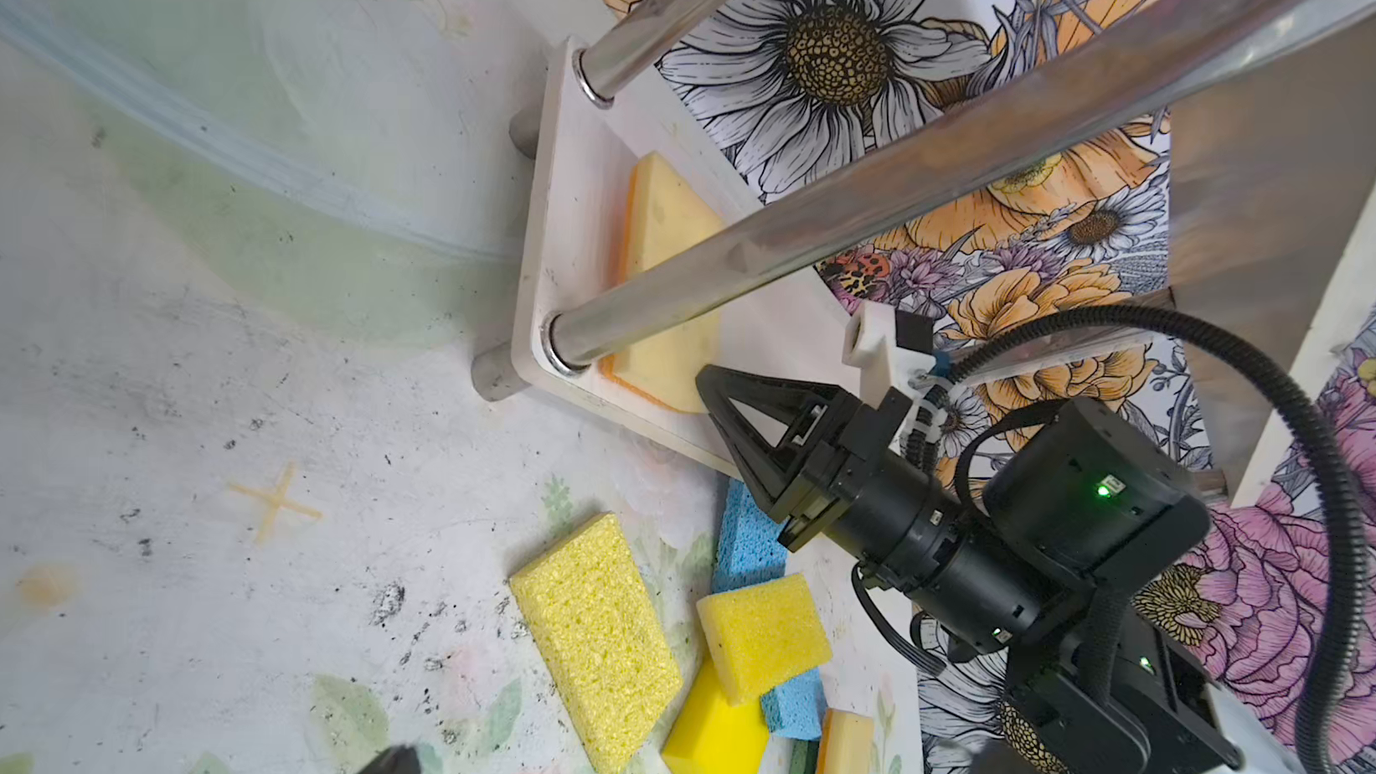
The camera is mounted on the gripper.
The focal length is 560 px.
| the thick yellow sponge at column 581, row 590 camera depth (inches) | 13 |
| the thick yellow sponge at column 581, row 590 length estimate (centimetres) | 12 |
